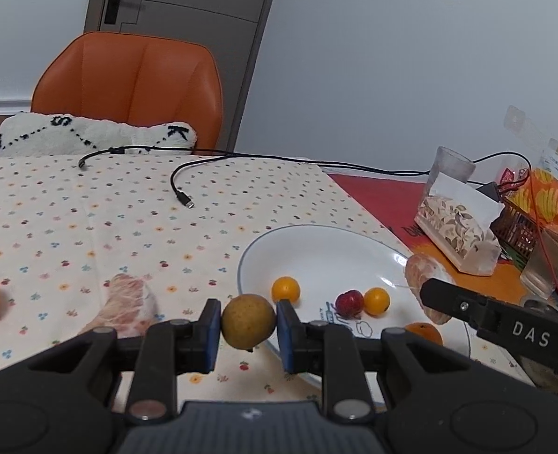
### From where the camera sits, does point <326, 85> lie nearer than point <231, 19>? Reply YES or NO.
YES

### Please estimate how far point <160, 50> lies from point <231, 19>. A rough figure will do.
95 centimetres

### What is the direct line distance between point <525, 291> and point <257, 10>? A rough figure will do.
169 centimetres

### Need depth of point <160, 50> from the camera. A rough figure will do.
76 centimetres

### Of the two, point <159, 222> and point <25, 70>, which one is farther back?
point <25, 70>

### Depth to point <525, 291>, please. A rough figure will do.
48 centimetres

